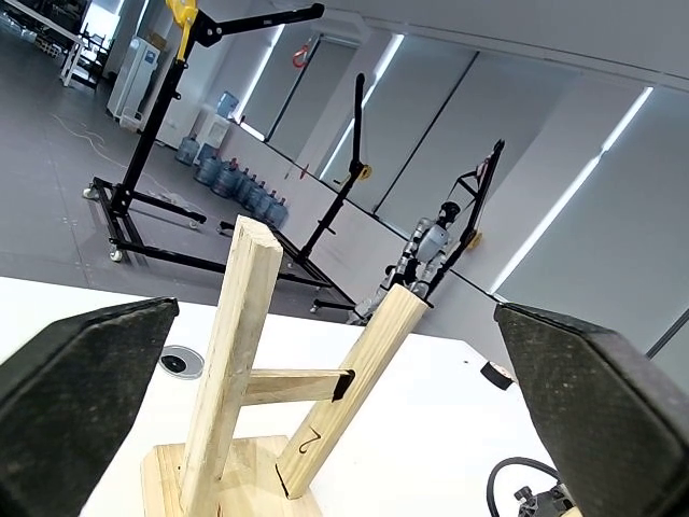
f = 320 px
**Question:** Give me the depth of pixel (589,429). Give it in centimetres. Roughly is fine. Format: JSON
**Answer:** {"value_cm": 6}

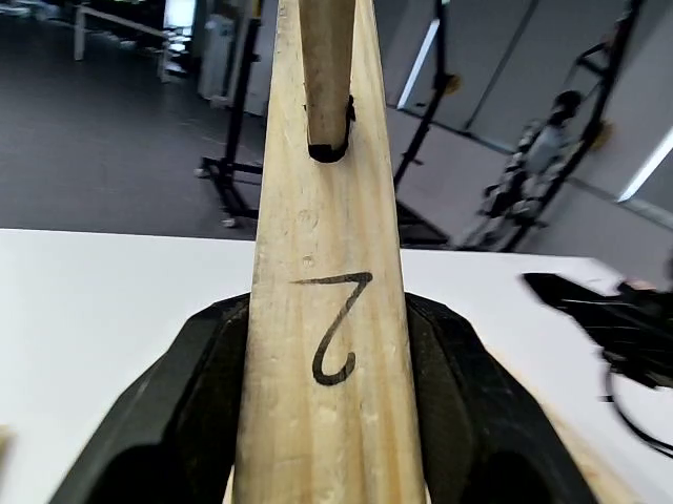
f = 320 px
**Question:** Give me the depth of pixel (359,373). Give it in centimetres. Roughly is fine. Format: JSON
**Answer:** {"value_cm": 7}

